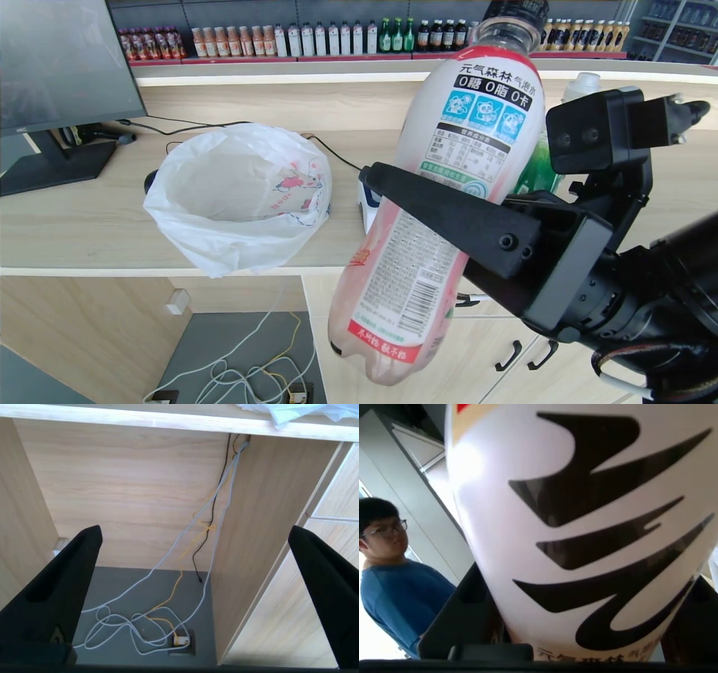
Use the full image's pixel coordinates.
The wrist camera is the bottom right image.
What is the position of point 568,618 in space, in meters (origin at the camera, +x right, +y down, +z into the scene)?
(0.009, 0.023, 0.068)

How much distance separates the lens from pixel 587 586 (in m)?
0.061

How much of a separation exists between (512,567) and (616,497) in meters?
0.031

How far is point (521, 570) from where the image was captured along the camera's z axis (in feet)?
0.208

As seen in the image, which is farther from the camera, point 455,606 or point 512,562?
point 455,606

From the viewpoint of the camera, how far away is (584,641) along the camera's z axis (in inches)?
2.85

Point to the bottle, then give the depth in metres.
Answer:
(604, 532), 0.053 metres

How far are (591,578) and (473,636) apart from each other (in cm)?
4.0

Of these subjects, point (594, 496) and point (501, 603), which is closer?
point (594, 496)

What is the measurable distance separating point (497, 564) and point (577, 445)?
1.46 inches

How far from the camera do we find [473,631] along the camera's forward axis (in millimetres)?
75

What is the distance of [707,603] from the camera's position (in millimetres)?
77

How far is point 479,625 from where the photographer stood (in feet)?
0.251

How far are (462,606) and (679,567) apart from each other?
68 millimetres

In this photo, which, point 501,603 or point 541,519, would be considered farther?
point 501,603

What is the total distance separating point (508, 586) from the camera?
2.74 inches

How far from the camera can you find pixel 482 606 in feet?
0.274

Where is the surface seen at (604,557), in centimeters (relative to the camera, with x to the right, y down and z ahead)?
(1.6, 0.5, 5.6)
